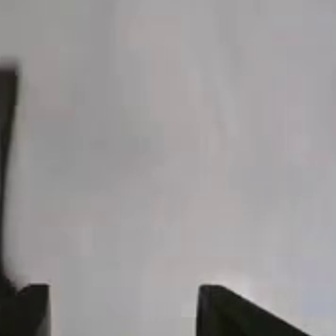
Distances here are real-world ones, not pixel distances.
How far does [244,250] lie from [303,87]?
123 millimetres

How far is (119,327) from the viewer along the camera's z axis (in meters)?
0.337

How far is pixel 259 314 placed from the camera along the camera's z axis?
93 mm

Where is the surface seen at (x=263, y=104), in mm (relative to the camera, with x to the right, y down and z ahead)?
(60, -40, 413)

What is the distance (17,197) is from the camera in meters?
0.368

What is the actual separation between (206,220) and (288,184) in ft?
0.183

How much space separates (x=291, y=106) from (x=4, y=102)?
18.8 cm

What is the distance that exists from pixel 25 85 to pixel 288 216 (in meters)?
0.190

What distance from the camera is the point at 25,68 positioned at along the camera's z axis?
1.357 feet

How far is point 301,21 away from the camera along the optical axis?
449 mm

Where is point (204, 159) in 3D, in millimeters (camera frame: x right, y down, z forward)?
(21, -5, 391)

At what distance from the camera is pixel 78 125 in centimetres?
39.5

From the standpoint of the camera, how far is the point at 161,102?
16.07 inches

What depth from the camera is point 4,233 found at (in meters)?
0.356

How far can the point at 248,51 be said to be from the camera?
0.433 m

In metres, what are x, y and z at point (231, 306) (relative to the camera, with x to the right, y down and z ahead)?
(0.009, 0.021, 0.095)

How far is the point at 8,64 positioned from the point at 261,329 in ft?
1.188
